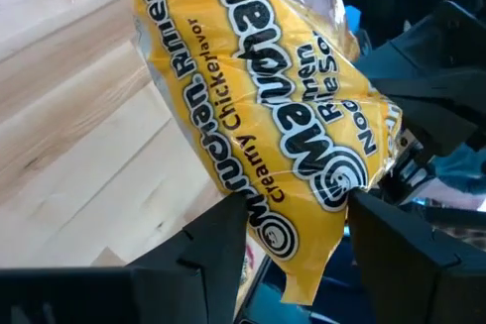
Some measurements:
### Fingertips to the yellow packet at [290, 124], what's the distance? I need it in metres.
0.028 m

